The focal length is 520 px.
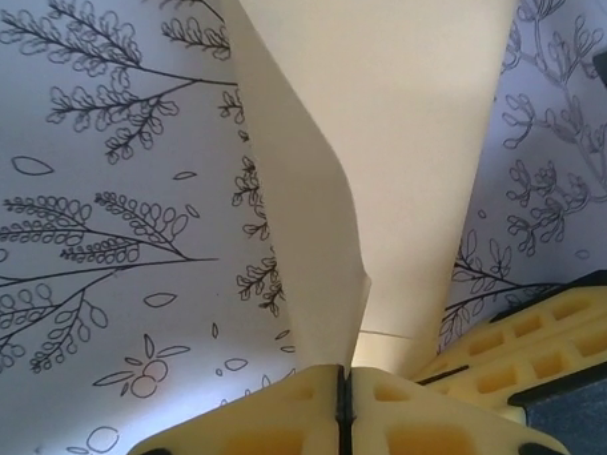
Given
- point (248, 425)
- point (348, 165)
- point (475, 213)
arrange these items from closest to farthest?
point (248, 425), point (348, 165), point (475, 213)

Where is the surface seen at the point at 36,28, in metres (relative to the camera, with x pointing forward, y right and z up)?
(0.102, -0.052, 0.039)

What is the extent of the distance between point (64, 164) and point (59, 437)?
5.5cm

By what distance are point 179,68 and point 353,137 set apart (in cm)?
4.4

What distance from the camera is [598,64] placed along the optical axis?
0.12 meters

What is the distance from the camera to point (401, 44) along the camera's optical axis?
131mm

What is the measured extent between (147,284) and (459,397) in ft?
0.25

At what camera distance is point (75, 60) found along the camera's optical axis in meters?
0.10

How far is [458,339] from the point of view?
0.490 ft

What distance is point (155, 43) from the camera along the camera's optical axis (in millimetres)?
111

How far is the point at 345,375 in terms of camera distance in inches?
3.35

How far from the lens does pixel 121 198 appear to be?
11.0 cm

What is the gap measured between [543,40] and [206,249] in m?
0.12

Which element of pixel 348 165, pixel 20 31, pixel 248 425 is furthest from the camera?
pixel 348 165

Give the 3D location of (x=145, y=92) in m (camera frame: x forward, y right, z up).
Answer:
(0.111, -0.033, 0.029)

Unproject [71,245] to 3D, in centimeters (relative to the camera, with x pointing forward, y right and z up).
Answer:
(10.7, -4.7, -0.4)

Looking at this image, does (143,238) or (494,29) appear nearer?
(143,238)

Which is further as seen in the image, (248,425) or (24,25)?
(24,25)

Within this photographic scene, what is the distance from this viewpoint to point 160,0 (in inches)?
4.35

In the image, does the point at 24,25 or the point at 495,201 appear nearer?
the point at 24,25

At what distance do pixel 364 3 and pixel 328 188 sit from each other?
0.163 feet

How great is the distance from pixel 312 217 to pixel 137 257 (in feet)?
0.13

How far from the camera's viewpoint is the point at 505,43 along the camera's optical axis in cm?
14.7
